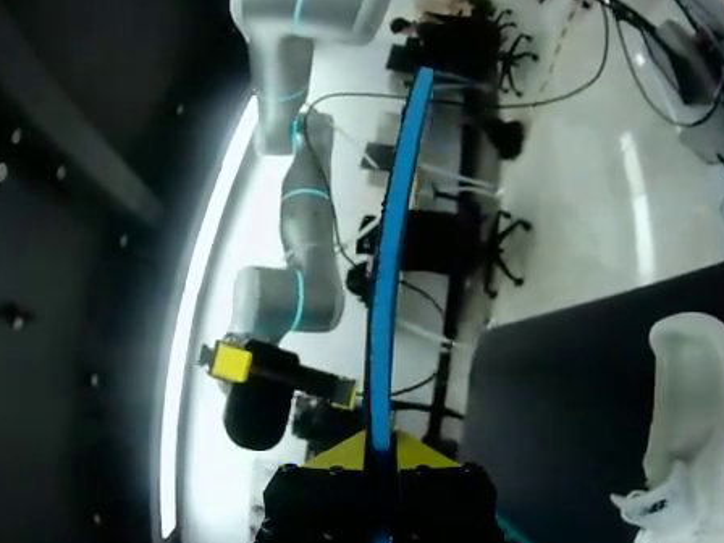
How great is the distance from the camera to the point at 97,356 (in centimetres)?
233.9

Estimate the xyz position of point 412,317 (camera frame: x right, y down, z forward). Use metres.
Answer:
(0.477, 0.430, 3.157)

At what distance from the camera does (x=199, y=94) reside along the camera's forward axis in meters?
3.201

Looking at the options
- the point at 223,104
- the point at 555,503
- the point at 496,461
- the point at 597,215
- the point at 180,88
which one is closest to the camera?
the point at 555,503

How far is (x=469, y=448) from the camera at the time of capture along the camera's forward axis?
714 millimetres

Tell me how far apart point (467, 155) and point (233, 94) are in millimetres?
2808

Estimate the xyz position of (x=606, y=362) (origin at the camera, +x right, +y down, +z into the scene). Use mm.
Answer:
(328, 115, 359)

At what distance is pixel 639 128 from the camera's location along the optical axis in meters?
1.074

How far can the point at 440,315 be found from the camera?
3188 mm

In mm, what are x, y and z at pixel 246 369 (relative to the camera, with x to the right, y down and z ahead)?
(-82, 67, 223)

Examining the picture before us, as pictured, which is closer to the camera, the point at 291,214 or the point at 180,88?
the point at 291,214

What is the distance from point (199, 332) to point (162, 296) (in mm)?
548

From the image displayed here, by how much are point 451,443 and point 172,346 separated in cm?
248.5

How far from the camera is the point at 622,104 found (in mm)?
1183

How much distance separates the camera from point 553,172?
6.101 feet

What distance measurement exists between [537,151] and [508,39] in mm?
1640

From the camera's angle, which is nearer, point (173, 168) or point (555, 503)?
point (555, 503)

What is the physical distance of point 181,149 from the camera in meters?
3.080

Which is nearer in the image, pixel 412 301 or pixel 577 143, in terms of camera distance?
pixel 577 143

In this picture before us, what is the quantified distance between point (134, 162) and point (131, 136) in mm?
263

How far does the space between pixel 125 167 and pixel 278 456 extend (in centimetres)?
282.0

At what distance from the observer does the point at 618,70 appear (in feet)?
3.903

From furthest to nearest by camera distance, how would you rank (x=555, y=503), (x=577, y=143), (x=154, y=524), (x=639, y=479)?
1. (x=154, y=524)
2. (x=577, y=143)
3. (x=555, y=503)
4. (x=639, y=479)
